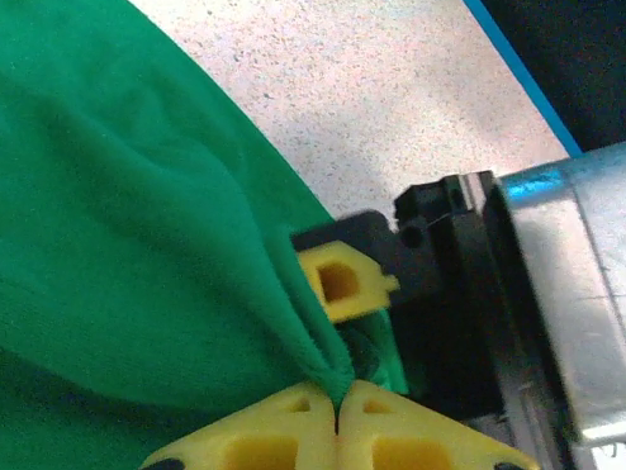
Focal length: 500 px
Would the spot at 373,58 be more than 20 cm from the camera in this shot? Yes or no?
yes
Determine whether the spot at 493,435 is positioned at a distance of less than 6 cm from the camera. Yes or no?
no
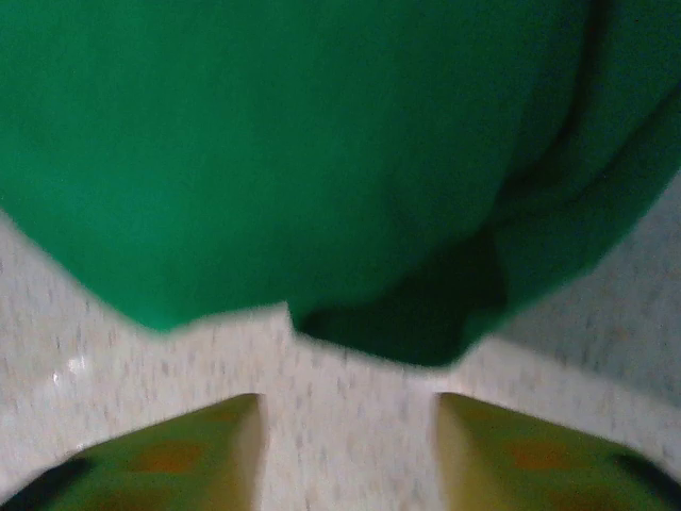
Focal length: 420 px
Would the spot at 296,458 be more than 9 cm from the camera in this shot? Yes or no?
yes
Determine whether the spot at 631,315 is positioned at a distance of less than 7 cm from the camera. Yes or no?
no
